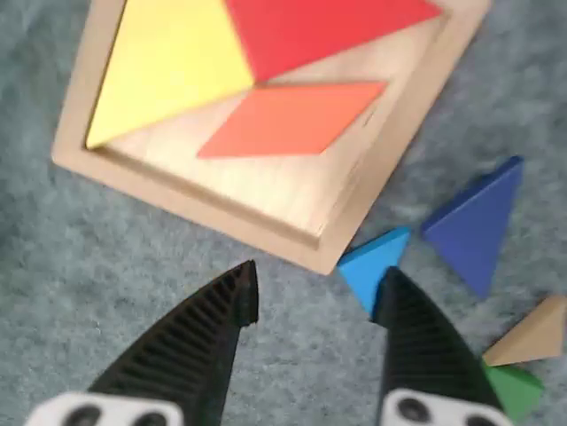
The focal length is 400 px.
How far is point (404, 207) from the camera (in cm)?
17.4
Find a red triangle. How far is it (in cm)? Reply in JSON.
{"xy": [310, 27], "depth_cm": 14.3}
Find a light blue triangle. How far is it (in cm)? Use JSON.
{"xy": [372, 267], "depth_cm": 17.6}
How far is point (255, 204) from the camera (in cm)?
17.2
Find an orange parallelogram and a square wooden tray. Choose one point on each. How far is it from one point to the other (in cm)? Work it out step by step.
Orange parallelogram: pixel (288, 118), depth ≈ 15.7 cm
Square wooden tray: pixel (292, 226), depth ≈ 17.4 cm
Gap in the image plane ≈ 4.3 cm
Depth gap = 17.4 - 15.7 = 1.7 cm
Distance = √(gap in the image plane² + depth gap²) = √(4.3² + 1.7²) = 4.6 cm
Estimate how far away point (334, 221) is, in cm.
16.9
